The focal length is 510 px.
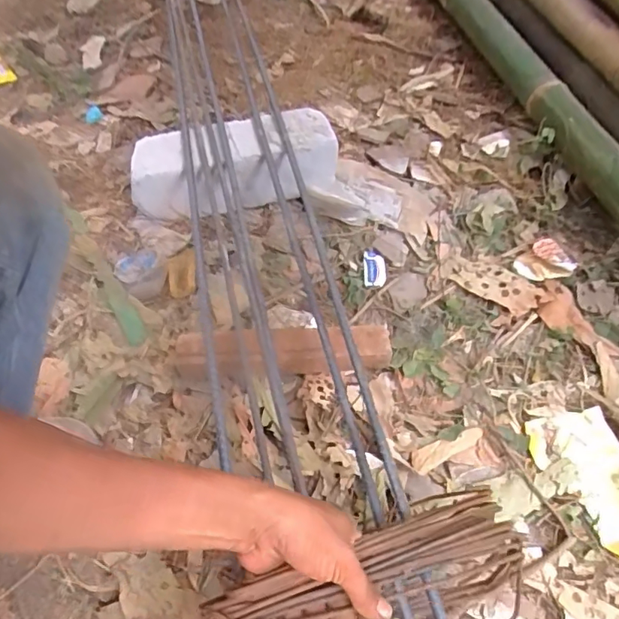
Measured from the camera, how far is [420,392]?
0.683m

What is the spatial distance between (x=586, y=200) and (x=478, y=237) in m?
0.187

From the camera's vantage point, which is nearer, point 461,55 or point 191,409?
point 191,409

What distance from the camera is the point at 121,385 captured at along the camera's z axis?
2.118 feet

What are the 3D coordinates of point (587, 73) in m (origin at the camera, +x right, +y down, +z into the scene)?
(0.472, -0.394, 0.960)

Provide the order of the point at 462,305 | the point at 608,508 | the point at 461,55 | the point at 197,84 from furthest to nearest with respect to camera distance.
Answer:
the point at 461,55, the point at 197,84, the point at 462,305, the point at 608,508

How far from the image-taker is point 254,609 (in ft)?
1.178

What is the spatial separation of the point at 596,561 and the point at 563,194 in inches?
23.00

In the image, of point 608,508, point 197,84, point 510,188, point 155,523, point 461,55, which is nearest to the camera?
point 155,523

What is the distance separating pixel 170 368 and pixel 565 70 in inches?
35.77

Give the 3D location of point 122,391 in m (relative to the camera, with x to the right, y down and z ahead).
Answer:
(-0.246, 0.108, 0.648)

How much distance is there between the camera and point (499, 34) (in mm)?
1109

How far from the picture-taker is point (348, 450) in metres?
0.620

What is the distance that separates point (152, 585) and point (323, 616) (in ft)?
0.723

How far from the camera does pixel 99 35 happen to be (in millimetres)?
1207

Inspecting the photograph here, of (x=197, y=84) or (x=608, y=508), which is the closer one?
(x=608, y=508)

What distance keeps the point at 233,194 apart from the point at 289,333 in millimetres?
228

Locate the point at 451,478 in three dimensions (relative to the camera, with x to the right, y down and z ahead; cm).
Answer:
(17.0, 20.6, 60.7)

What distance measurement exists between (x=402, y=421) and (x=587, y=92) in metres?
0.702

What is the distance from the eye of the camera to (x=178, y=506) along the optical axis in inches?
13.15

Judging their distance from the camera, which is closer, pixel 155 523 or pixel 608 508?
pixel 155 523

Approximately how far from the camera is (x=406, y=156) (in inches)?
38.76

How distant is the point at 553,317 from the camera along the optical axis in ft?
2.458
